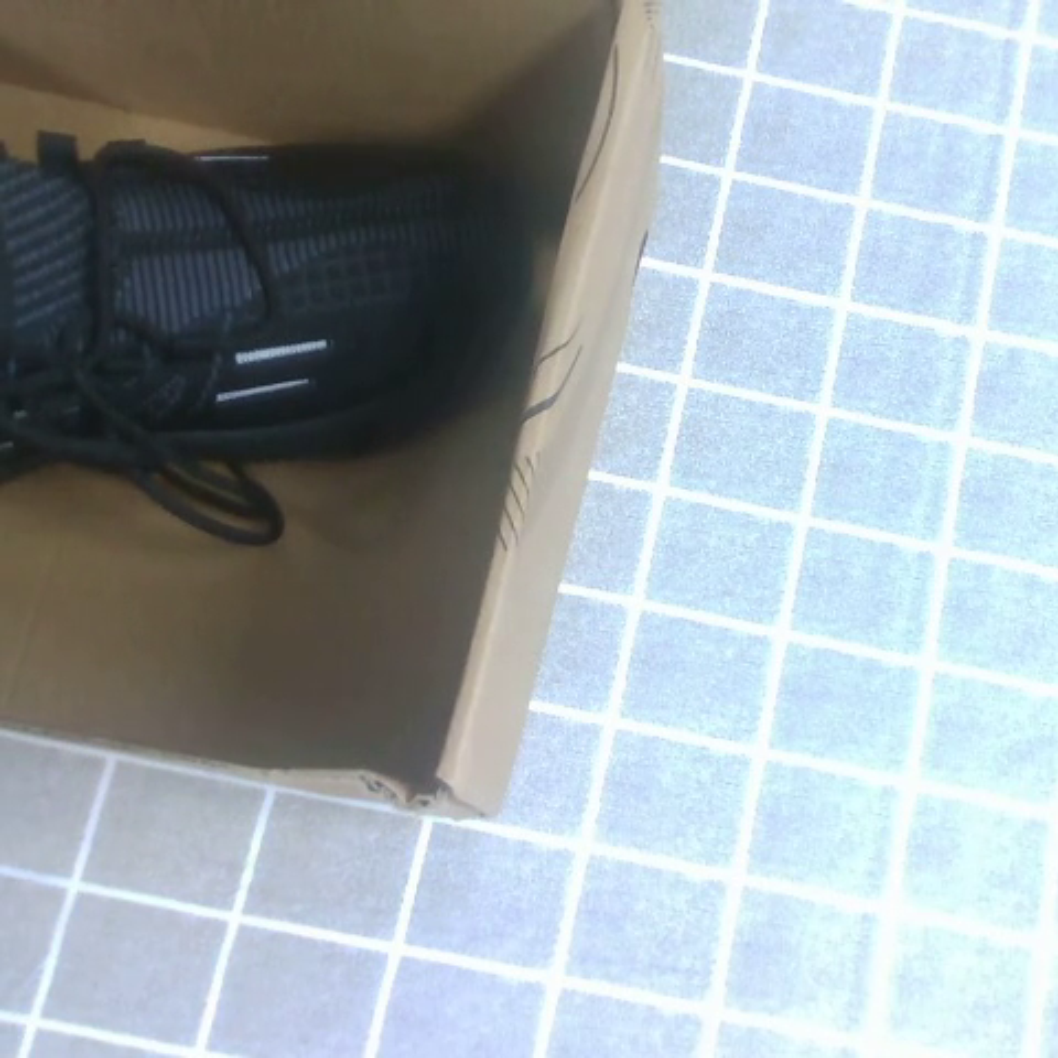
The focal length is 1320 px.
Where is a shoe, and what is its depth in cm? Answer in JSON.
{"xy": [217, 309], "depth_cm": 37.6}
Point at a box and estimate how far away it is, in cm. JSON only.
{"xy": [355, 655], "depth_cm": 41.2}
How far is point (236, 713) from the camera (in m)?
0.41
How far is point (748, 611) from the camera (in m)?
0.43
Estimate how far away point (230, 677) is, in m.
0.41
